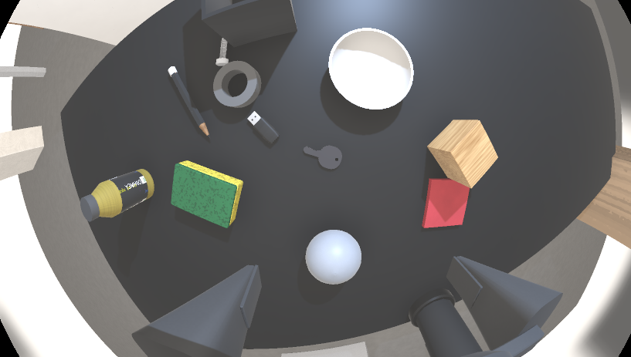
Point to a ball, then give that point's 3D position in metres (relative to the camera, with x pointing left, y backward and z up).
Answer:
(333, 257), at (-0.018, -0.215, -0.082)

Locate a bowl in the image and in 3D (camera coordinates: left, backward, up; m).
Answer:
(371, 69), at (-0.064, -0.222, 0.126)

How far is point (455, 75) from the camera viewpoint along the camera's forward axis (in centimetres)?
22.2

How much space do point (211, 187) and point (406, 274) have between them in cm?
30.3

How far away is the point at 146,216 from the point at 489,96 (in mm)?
560

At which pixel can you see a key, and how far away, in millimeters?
(326, 156), 248 millimeters

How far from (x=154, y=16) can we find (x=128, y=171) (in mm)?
251

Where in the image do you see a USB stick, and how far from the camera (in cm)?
(263, 127), 23.7 cm

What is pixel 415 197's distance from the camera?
0.860ft

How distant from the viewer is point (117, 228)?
0.945 ft

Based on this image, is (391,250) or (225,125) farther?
(391,250)

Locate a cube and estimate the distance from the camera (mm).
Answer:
[463,151], 192 mm

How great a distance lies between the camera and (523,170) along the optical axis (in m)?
0.249

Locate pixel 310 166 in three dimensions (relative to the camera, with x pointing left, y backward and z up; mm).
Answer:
(6, -255, 15)

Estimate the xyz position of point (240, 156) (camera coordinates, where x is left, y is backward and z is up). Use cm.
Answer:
(9.1, -25.3, 2.7)

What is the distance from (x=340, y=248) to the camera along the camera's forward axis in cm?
22.0

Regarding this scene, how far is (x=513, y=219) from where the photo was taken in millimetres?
270

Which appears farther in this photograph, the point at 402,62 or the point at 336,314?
the point at 336,314

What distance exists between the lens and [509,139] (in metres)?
0.238

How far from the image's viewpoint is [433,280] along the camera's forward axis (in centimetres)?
29.7

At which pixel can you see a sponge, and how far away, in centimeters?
(205, 193), 23.6 centimeters

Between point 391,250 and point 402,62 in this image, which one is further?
point 391,250

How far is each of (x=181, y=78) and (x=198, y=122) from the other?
74mm
